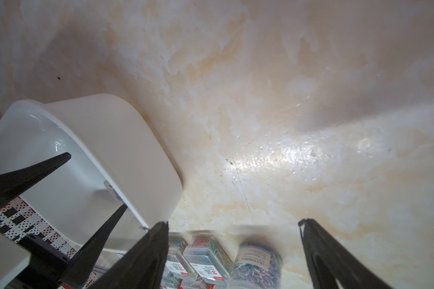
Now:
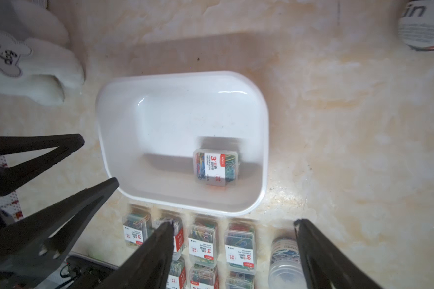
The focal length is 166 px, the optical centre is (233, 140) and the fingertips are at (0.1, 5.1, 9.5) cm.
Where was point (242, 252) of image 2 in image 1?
[205, 268]
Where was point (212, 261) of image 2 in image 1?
[189, 276]
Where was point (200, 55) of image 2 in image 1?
[57, 73]
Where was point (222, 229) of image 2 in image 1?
[187, 245]
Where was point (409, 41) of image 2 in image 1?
out of view
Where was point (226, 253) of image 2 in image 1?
[195, 269]
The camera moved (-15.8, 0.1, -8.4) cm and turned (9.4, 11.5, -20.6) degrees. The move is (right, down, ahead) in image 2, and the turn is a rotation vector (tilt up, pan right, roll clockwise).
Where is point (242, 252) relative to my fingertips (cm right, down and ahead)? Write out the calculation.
In image 1: (205, 268)
Lens distortion: small
Corrected for the turn = (205, 268) rotated by (-9.4, -11.5, 20.6) degrees = (100, 303)
Parallax in x = 100 - 242 = -142 px
Pixels from centre = 100 - 233 = -133 px
Depth = (focal length × move right - pixels from centre × move ahead) / parallax = (166 × (-15.8) - (-133) × (-8.4)) / (-142) = (-2622.8 - 1117.2) / (-142) = -3740 / (-142) = 26.3 cm
Right of the camera ≈ 1.4 cm
Down from the camera ≈ 16.5 cm
From the fingertips = (right, down, depth) - fingertips = (1.4, 16.5, 26.3) - (0.1, 5.1, 9.5) = (1.3, 11.4, 16.8) cm
Between the fingers? no
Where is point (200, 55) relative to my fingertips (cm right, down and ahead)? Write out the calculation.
In image 1: (57, 73)
Lens distortion: small
Corrected for the turn = (57, 73) rotated by (-9.4, -11.5, 20.6) degrees = (31, 19)
Parallax in x = 31 - 200 = -169 px
Pixels from centre = 31 - 233 = -202 px
Depth = (focal length × move right - pixels from centre × move ahead) / parallax = (166 × (-15.8) - (-202) × (-8.4)) / (-169) = (-2622.8 - 1696.8) / (-169) = -4319.6 / (-169) = 25.6 cm
Right of the camera ≈ -5.1 cm
Down from the camera ≈ -12.3 cm
From the fingertips = (right, down, depth) - fingertips = (-5.1, -12.3, 25.6) - (0.1, 5.1, 9.5) = (-5.2, -17.4, 16.1) cm
Between the fingers? no
